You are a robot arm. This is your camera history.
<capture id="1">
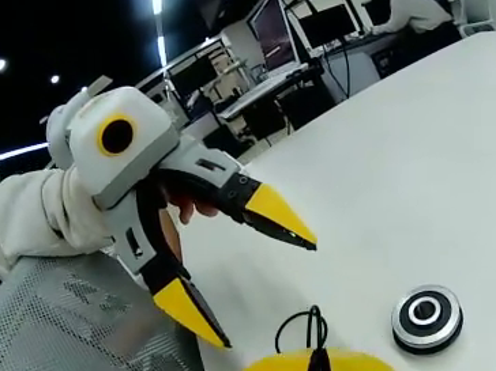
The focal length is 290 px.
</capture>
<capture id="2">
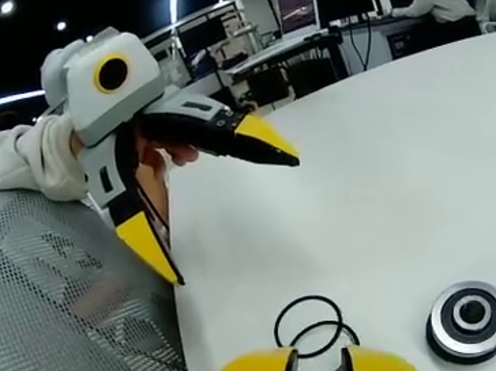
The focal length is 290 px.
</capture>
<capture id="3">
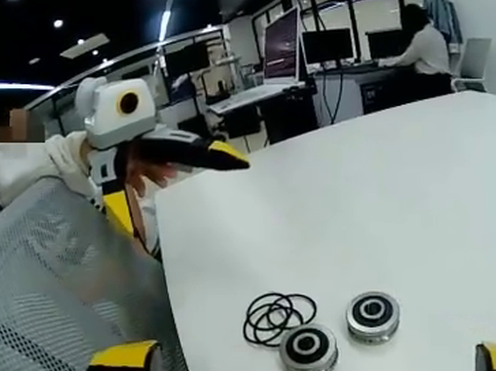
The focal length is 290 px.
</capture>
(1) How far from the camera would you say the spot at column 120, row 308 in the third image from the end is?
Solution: 10.5 inches
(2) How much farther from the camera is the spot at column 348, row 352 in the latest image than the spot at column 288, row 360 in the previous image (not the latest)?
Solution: 3.5 inches
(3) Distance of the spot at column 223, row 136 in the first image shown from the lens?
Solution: 156.1 inches
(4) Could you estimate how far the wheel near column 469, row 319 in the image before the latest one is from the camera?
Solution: 3.6 inches
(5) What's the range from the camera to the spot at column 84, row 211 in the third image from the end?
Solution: 9.8 inches
